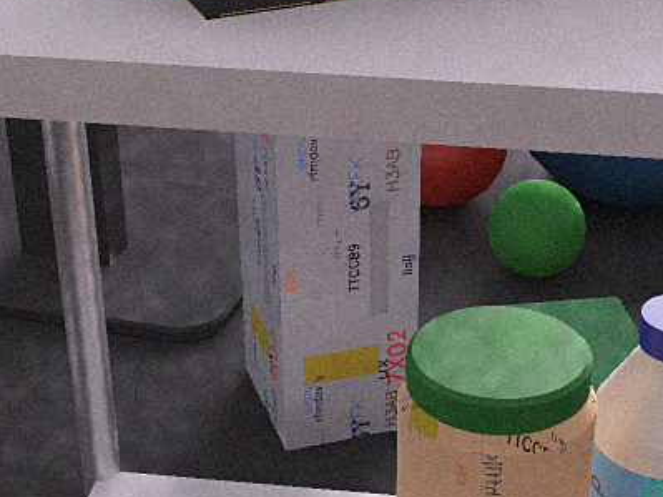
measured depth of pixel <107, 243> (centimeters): 89.2
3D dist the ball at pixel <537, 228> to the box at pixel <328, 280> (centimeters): 19.3
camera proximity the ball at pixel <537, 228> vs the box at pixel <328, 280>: box
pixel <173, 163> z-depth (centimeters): 104.3
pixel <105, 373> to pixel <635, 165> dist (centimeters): 37.2
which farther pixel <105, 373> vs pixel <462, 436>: pixel <105, 373>
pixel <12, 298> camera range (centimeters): 86.8
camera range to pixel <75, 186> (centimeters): 64.4
